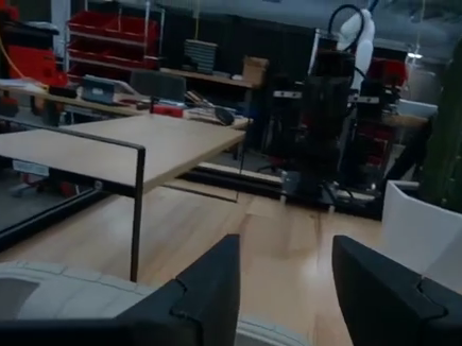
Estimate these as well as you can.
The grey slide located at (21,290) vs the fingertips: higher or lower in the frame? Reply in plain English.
The grey slide located at (21,290) is lower in the frame.
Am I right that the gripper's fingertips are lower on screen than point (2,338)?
No.
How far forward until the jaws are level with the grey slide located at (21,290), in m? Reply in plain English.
The fingertips would come level with the grey slide located at (21,290) after a forward move of 0.089 m.
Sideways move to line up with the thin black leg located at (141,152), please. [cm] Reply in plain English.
The TCP must translate sideways to align with the thin black leg located at (141,152), by 10.4 cm left.
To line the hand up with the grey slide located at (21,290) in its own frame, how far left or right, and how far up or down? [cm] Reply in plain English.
To line the gripper up with the grey slide located at (21,290) in its own frame, it should move 16.2 cm left and 7.8 cm down.
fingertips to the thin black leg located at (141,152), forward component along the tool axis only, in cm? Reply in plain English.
The thin black leg located at (141,152) lies ahead of the gripper tips, along the gripper axis, by 17.7 cm.
